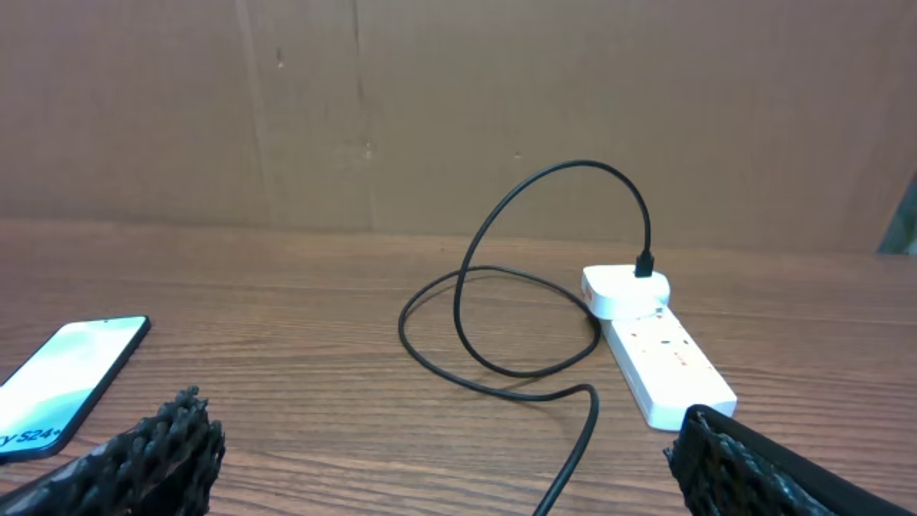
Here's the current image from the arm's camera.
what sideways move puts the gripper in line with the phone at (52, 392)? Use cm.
The off-center distance of the phone at (52, 392) from the gripper centerline is 30.6 centimeters left.
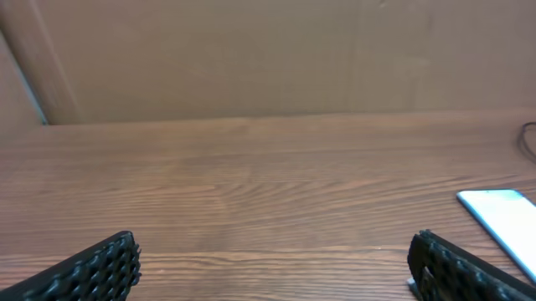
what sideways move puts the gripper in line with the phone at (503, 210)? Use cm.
The off-center distance of the phone at (503, 210) from the gripper centerline is 27.9 centimeters right.
